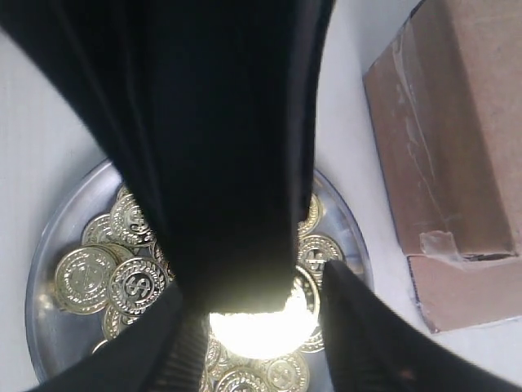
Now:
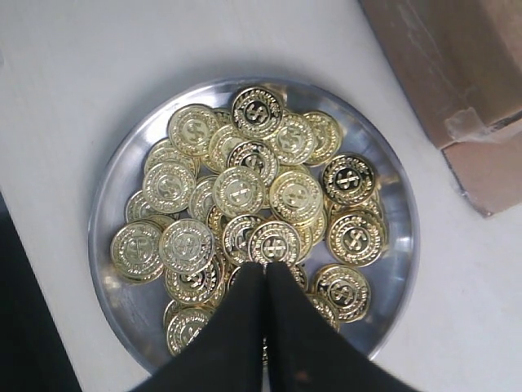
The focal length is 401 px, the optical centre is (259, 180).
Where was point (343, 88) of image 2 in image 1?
[333, 172]
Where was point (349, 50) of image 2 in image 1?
[347, 138]
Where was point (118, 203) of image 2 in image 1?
[80, 221]
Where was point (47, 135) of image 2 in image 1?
[26, 130]
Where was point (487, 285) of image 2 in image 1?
out of view
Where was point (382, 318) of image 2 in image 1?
out of view
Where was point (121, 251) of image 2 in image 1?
[67, 274]
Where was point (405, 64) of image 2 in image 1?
[396, 169]
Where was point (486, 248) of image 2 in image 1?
hidden
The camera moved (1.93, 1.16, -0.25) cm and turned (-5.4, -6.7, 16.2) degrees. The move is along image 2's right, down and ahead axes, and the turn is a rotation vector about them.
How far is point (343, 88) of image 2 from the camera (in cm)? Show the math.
In image 1: (333, 172)
Lens distortion: small
Without the rotation = (333, 172) rotated by (5.4, 6.7, -16.2) degrees = (372, 106)
Parallax in x = 372 - 343 = 29 px
Pixels from centre = 372 - 259 = 113 px
Depth = (focal length · move right - pixels from centre · move ahead) / parallax = (401 · 1.93 - 113 · (-0.25)) / 29 = (773.93 - (-28.25)) / 29 = 802.18 / 29 = 27.7 cm
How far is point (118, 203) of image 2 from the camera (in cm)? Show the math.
In image 1: (80, 221)
Lens distortion: small
Without the rotation = (80, 221) rotated by (5.4, 6.7, -16.2) degrees = (147, 222)
Parallax in x = 147 - 118 = 29 px
Pixels from centre = 147 - 259 = -112 px
Depth = (focal length · move right - pixels from centre · move ahead) / parallax = (401 · 1.93 - (-112) · (-0.25)) / 29 = (773.93 - 28) / 29 = 745.93 / 29 = 25.7 cm
